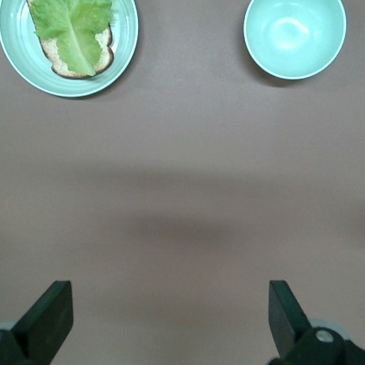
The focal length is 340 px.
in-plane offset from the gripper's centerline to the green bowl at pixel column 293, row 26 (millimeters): right by 156 and up by 229
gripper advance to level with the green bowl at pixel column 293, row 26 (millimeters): 337
